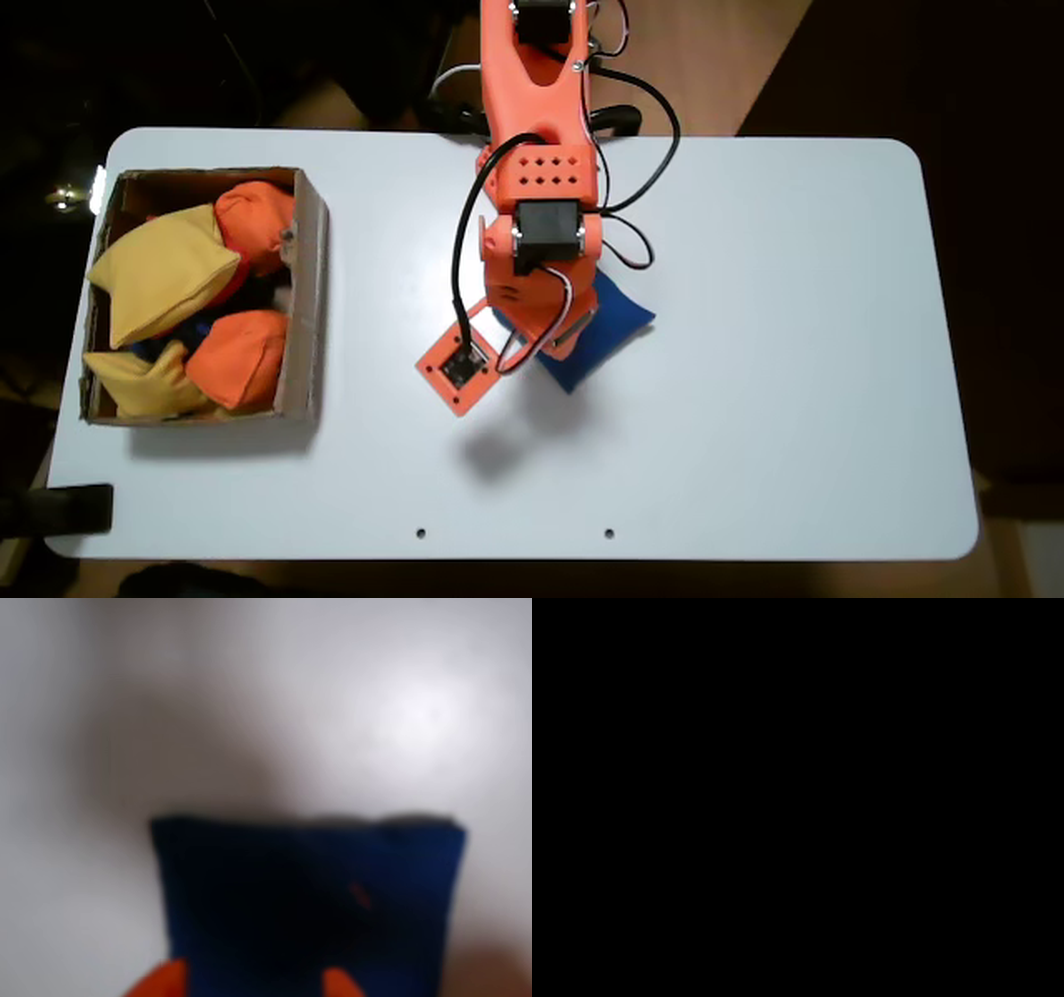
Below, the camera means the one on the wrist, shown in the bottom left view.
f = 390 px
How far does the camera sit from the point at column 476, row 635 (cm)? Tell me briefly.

Roughly 10.0 cm from the viewpoint.

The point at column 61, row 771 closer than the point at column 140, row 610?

No

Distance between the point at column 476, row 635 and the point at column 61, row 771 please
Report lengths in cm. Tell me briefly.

Straight line: 13.6 cm.

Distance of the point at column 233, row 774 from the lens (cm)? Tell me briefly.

That's 13.1 cm.

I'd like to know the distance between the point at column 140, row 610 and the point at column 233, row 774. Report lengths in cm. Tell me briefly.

About 5.6 cm, straight-line.

